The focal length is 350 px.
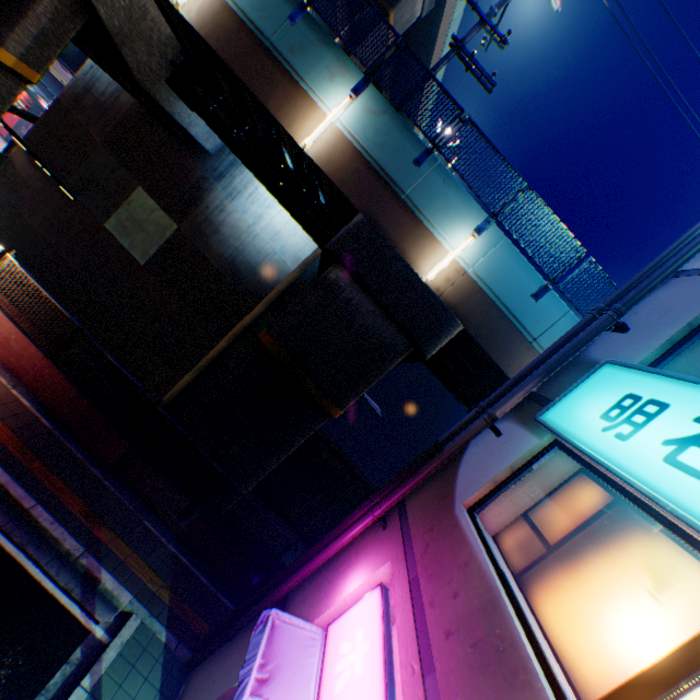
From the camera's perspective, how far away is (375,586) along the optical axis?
518cm

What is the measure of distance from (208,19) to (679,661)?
48.4ft

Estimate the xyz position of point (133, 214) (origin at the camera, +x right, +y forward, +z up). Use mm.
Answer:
(-11881, 19250, 7429)

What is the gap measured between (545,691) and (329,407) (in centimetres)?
780

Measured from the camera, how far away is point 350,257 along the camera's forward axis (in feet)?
31.0

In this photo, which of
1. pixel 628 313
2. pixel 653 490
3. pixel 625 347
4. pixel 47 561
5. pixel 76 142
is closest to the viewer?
pixel 653 490

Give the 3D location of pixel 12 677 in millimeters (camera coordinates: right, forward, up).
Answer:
(-5246, 5441, -5093)

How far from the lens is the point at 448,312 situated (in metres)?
9.48

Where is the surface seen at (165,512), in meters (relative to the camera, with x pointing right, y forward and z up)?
(-4.81, 9.13, -4.24)

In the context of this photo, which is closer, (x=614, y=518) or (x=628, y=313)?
(x=614, y=518)

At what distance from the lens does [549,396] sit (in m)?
5.61

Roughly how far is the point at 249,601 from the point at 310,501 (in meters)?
16.9

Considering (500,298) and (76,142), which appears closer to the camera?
(500,298)

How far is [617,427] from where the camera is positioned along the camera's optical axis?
3.98m

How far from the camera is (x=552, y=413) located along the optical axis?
5.03 metres

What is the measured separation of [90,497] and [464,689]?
868 cm

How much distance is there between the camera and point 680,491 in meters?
2.95

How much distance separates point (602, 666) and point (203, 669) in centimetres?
727

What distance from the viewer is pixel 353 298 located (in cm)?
966

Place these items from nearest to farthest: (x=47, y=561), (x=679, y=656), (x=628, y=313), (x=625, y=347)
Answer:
(x=679, y=656) → (x=625, y=347) → (x=628, y=313) → (x=47, y=561)

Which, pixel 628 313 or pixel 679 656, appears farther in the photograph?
pixel 628 313

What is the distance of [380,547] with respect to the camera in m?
5.75

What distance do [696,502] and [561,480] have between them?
224cm
